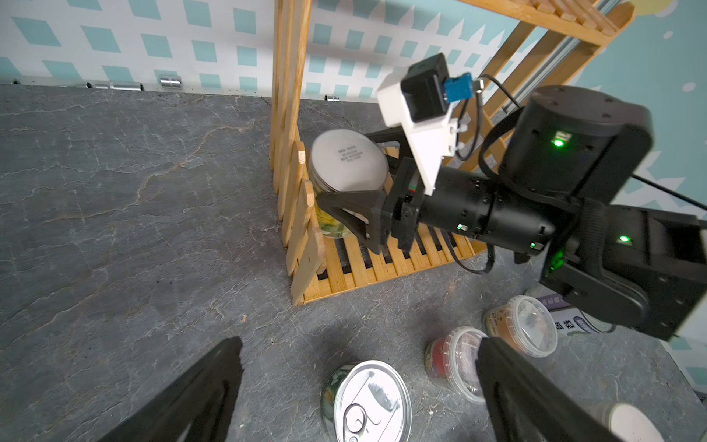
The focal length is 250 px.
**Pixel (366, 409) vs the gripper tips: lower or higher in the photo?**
lower

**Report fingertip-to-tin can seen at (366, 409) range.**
~173 mm

